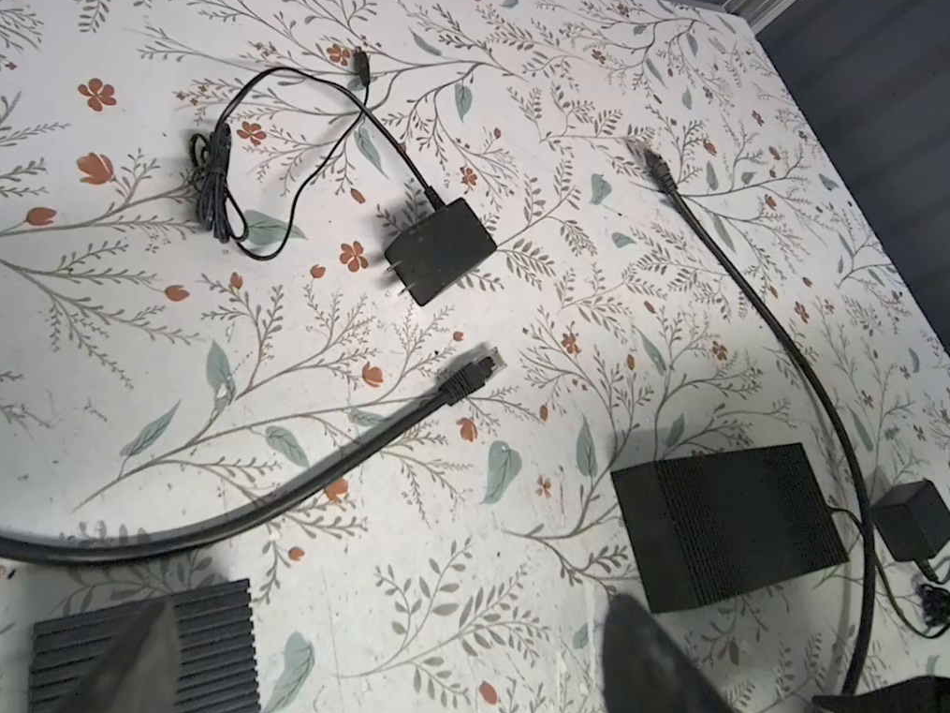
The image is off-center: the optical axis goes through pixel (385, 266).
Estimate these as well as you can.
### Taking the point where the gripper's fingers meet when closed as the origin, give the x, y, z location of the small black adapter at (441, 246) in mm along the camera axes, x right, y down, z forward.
(28, -63, 232)

